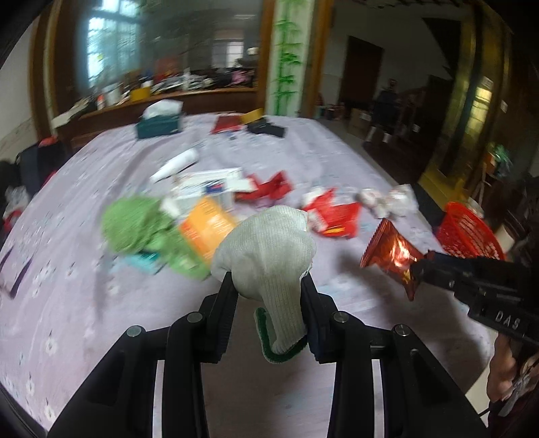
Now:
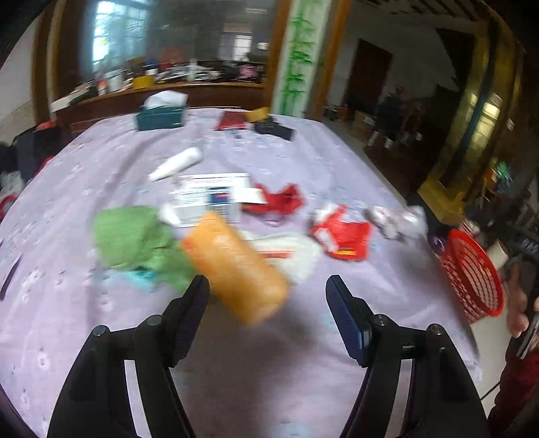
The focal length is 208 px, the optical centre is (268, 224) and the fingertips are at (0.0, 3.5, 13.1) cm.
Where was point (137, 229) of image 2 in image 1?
[139, 216]
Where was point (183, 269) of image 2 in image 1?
[182, 249]
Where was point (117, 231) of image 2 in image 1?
[121, 218]
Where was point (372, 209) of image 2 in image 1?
[362, 191]
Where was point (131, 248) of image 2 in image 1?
[134, 232]
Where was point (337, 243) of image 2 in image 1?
[326, 223]
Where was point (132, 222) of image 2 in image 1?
[135, 210]
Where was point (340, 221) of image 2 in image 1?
[329, 204]
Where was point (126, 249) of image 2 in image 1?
[130, 234]
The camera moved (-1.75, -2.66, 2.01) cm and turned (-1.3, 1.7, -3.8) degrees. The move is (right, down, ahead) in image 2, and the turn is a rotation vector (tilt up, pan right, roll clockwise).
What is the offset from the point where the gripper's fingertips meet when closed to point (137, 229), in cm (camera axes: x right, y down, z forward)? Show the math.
Match in image 1: (139, 216)
Lens distortion: too large to triangulate
Estimated depth: about 15.4 cm
Right of the camera: about -11.3 cm
Down from the camera: about 0.5 cm
Offset = (right, down, depth) - fingertips = (-11.3, 0.5, 15.4) - (0.0, 3.5, 13.1) = (-11.3, -3.0, 2.3) cm
Would closing now pinch that exact spot? no
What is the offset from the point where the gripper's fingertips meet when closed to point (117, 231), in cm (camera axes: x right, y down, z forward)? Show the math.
Match in image 1: (121, 218)
Lens distortion: too large to triangulate
Estimated depth: about 14.6 cm
Right of the camera: about -13.1 cm
Down from the camera: about 0.7 cm
Offset = (right, down, depth) - fingertips = (-13.1, 0.7, 14.6) - (0.0, 3.5, 13.1) = (-13.1, -2.8, 1.5) cm
Would closing now pinch that exact spot? no
